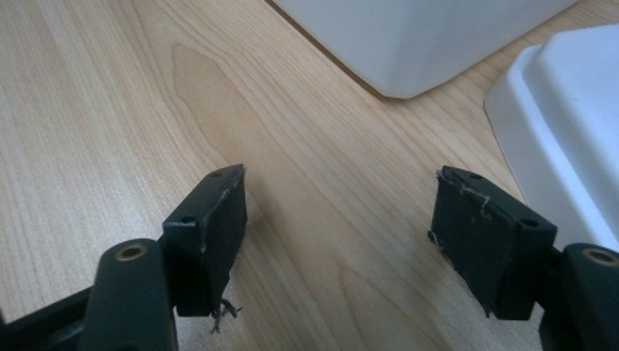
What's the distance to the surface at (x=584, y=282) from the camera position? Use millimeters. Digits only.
54
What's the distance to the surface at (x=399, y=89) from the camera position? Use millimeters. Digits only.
121
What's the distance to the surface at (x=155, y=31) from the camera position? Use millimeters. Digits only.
157
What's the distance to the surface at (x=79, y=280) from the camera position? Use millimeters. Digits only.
98
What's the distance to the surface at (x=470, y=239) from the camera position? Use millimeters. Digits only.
75
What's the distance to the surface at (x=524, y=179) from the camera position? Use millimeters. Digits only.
110
